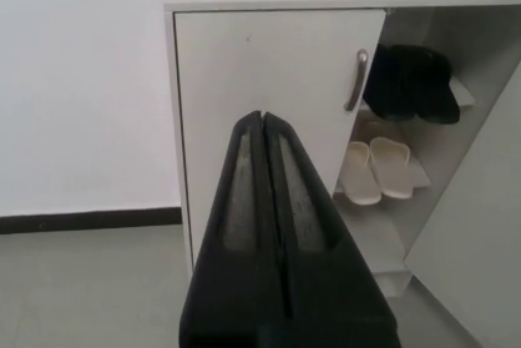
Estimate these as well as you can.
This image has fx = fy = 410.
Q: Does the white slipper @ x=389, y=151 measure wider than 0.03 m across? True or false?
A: true
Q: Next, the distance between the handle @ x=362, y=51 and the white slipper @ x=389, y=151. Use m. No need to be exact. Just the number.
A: 0.41
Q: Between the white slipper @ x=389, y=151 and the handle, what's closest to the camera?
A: handle
